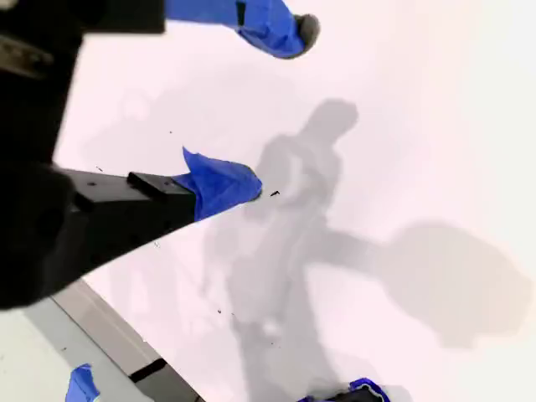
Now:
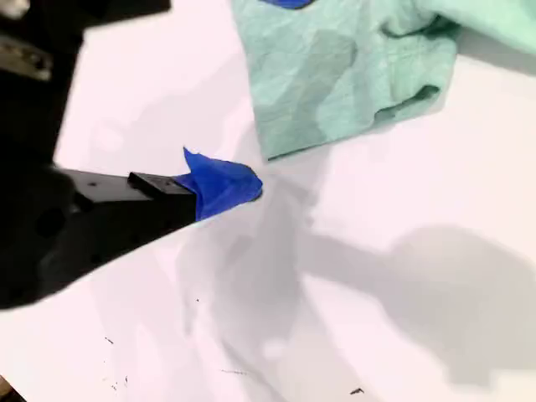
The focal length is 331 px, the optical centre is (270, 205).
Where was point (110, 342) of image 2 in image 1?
hidden
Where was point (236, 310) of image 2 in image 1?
[211, 152]
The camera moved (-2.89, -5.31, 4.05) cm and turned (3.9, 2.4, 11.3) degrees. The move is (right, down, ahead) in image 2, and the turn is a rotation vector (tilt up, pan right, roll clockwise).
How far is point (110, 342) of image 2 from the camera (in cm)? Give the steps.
Same point in image 1: hidden, so can't triangulate
Depth: about 18.4 cm
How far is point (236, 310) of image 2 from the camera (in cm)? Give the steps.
Same point in image 1: (211, 152)
Lens distortion: small
Corrected for the turn = (211, 152) rotated by (-3.9, -2.4, -11.3) degrees = (190, 188)
Disparity in y = 188 - 310 = -122 px
Pixels from centre = 188 - 205 = -17 px
Depth = (focal length * move down - pixels from centre * move ahead) / disparity = (331 * (-5.31) - (-17) * 4.05) / (-122) = (-1757.61 - (-68.85)) / (-122) = -1688.76 / (-122) = 13.8 cm
